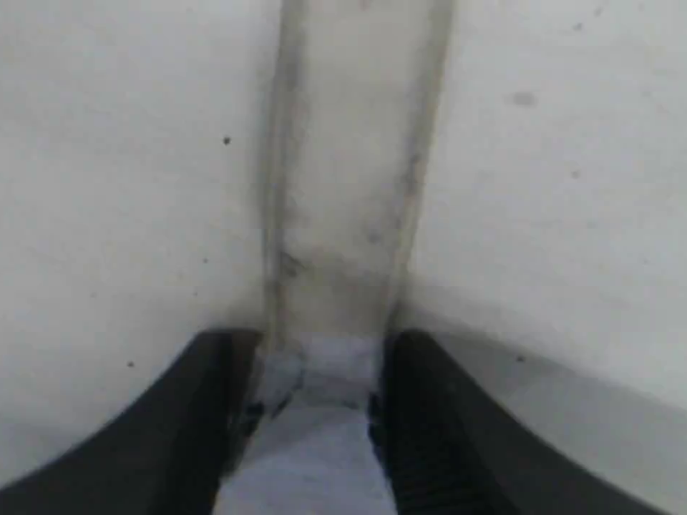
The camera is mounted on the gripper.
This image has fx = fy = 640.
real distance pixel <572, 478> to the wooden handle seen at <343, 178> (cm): 6
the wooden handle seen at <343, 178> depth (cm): 11
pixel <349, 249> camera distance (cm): 11
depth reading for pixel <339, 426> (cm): 11
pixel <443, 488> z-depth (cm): 9
